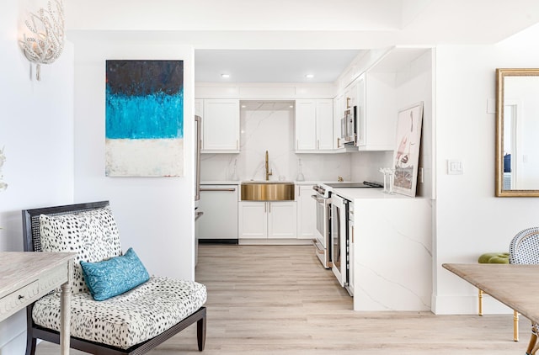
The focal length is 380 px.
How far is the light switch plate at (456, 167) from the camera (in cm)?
305.5
